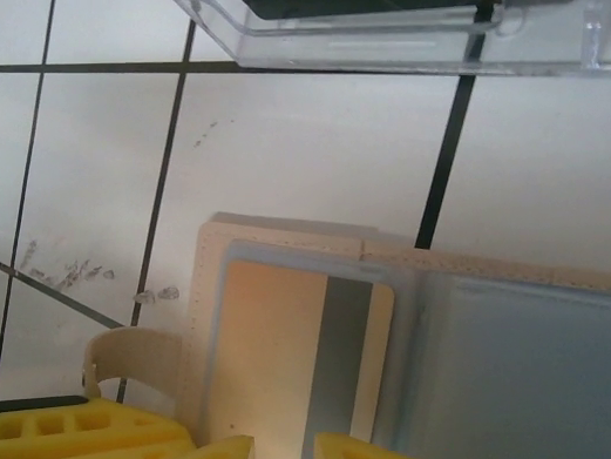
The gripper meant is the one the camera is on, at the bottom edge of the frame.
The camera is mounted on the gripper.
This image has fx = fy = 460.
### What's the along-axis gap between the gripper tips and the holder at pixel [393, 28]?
6.6 centimetres.

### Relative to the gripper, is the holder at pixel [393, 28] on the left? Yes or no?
no

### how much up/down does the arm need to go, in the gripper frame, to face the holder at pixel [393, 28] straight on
It's 7.9 centimetres up.

